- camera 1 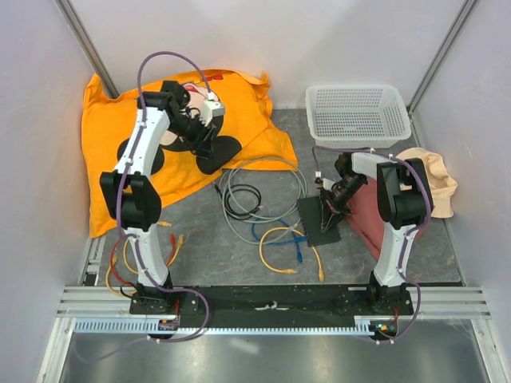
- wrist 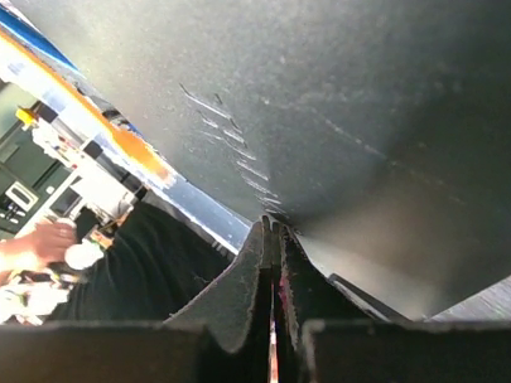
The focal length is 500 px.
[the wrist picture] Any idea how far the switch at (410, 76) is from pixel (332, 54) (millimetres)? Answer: approximately 8 mm
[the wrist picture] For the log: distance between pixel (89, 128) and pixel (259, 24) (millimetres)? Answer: approximately 682 mm
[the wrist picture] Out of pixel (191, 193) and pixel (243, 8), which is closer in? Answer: pixel (243, 8)
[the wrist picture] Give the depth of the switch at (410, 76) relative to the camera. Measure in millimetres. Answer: approximately 43 mm
